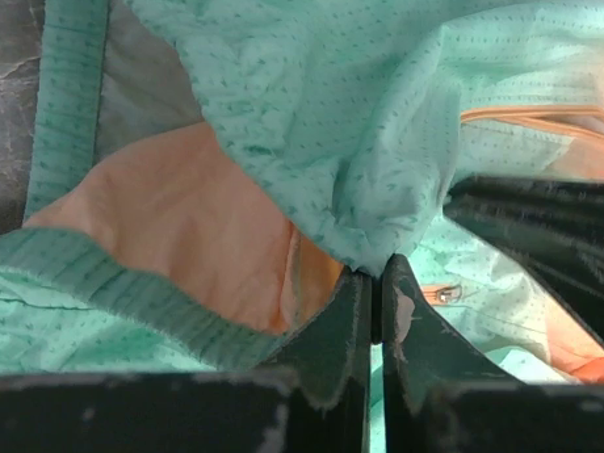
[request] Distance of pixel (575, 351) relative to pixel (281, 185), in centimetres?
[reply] ~33.0 cm
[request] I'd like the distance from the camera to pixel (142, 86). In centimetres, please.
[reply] ~24.0 cm
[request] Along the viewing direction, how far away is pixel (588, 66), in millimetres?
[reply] ~347 mm
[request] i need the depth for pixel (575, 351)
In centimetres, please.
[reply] ~40.1 cm
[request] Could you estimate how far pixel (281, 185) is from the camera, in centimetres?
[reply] ~16.6 cm
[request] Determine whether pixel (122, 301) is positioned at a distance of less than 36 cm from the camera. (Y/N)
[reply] Y
